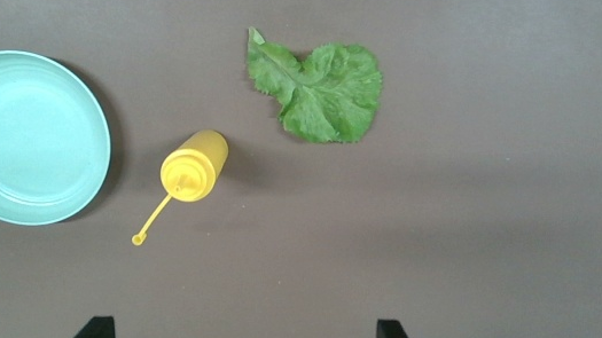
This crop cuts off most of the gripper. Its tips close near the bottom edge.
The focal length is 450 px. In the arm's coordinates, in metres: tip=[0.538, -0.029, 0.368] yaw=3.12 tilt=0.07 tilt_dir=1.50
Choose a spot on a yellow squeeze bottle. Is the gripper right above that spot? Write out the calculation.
Yellow squeeze bottle: pixel (190, 169)
Where the gripper would land: (267, 159)
Gap right in the image ≈ -0.061 m
Gap up in the image ≈ 0.020 m (as if seen from straight overhead; perspective puts the point's pixel below the landing spot)
Image right, in the arm's axes = (cos(yaw), sin(yaw)) = (cos(3.12), sin(3.12)) = (-1.000, 0.022)
Image up, in the arm's axes = (-sin(yaw), cos(yaw)) = (-0.022, -1.000)
Move = gap right × image right + gap up × image up = -0.061 × (-1.000, 0.022) + 0.020 × (-0.022, -1.000) = (0.061, -0.021) m
Goal = tip + move = (0.538, -0.029) + (0.061, -0.021) = (0.599, -0.050) m
Distance to move = √(0.061² + (-0.021)²) = 0.065 m
Lined up (within 0.02 m)? 0.065 ≥ 0.02, so no
